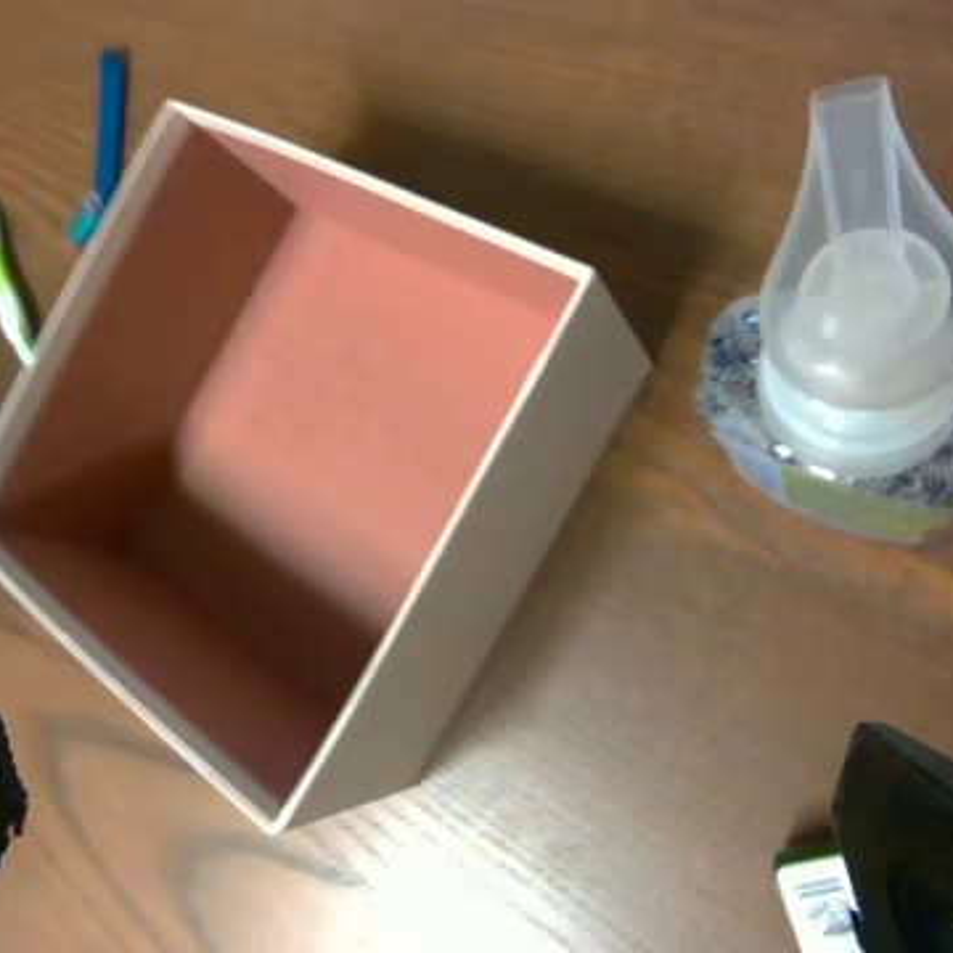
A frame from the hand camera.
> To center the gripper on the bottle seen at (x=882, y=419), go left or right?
right
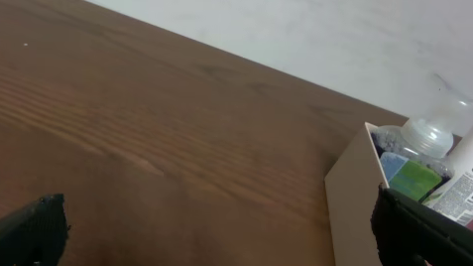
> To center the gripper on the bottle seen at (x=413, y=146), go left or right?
right
